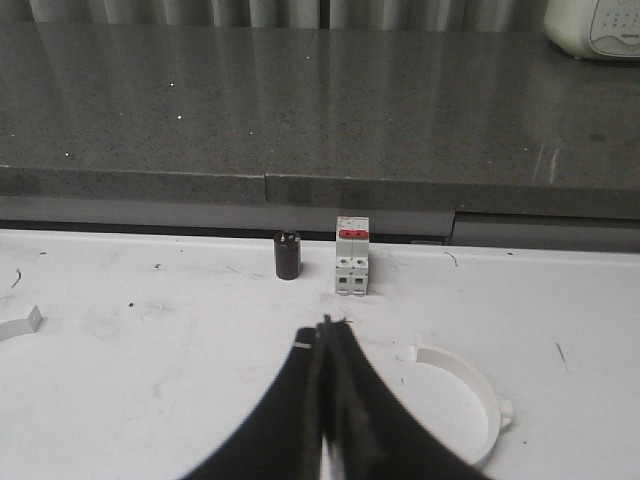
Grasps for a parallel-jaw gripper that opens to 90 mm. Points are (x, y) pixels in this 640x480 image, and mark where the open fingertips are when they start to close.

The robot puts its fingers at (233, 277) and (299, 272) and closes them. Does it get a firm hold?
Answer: No

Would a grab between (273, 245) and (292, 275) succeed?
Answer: Yes

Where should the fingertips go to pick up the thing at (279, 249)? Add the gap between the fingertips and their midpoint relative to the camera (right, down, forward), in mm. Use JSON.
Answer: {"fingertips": [[262, 258], [313, 258]], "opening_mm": 58, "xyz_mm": [-33, 34, 561]}

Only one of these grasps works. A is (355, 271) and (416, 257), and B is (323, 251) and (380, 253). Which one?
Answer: B

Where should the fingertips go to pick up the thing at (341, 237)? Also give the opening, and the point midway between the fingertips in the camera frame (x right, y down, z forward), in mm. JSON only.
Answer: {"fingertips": [[326, 251], [377, 252]], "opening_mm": 56, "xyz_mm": [38, 26, 541]}

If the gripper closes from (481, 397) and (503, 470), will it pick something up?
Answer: No

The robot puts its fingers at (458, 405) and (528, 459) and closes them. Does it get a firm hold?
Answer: Yes

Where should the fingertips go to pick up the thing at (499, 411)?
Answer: [[451, 391], [500, 384]]

